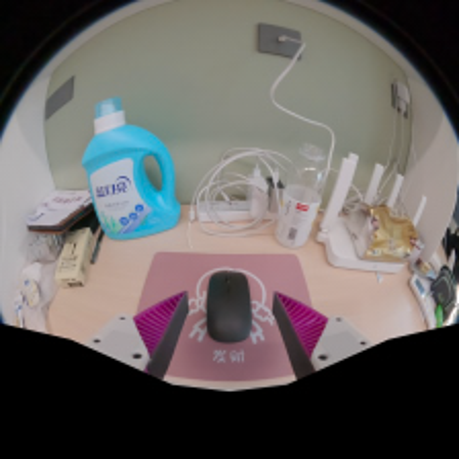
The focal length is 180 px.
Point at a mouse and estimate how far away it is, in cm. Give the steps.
Pixel: (228, 291)
Opposite edges: (207, 306), (251, 306)
Size in the image = 251 - 207 = 44 px
Real size ≈ 5.3 cm
Distance from the camera = focal length * real size / size in the image = 180 * 5.3 / 44 = 21.7 cm
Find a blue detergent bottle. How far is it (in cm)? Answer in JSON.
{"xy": [126, 203], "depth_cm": 28.0}
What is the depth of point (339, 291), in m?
0.249
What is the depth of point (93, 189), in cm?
24.6
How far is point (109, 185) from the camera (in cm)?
24.9
